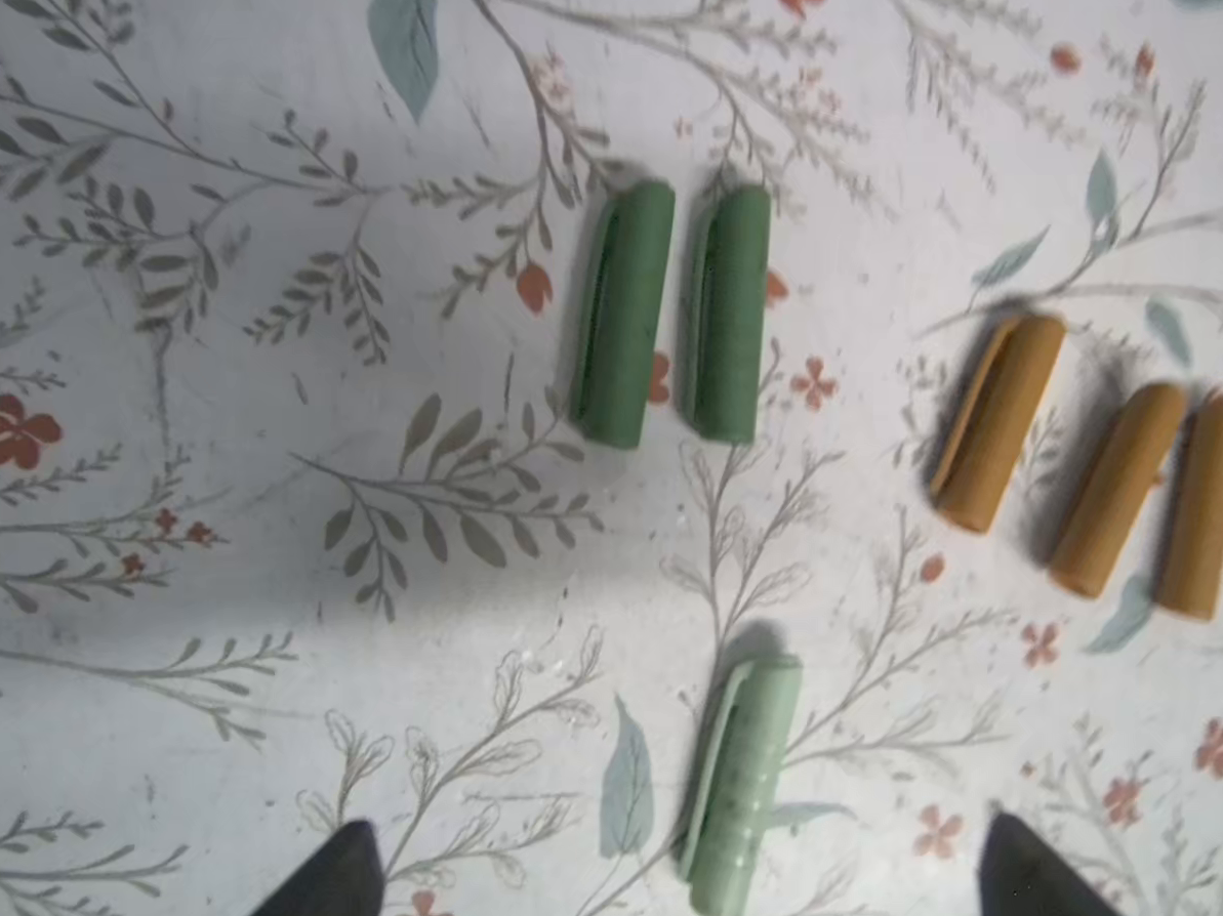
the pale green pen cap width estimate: 0.8 inches.
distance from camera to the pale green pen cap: 6.2 inches.
